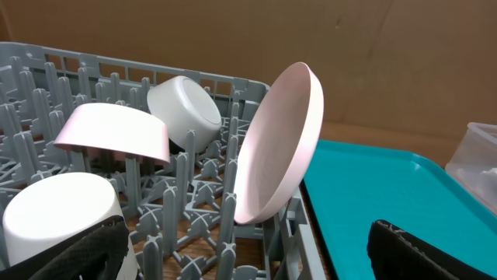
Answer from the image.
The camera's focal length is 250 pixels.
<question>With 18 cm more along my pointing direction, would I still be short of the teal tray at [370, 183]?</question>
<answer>Yes</answer>
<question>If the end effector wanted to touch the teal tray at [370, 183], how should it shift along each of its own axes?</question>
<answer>Right 20.9 cm / down 18.6 cm / forward 28.9 cm</answer>
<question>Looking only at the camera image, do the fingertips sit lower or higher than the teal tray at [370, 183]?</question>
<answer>Lower</answer>
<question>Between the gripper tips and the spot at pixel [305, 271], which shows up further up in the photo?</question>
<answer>The gripper tips</answer>
